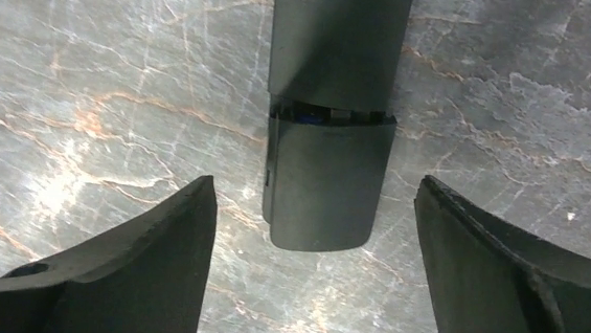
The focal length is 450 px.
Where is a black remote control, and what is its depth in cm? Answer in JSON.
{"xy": [345, 17], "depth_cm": 12.5}
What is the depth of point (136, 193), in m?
0.18
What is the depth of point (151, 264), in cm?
9.1
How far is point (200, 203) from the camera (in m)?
0.13
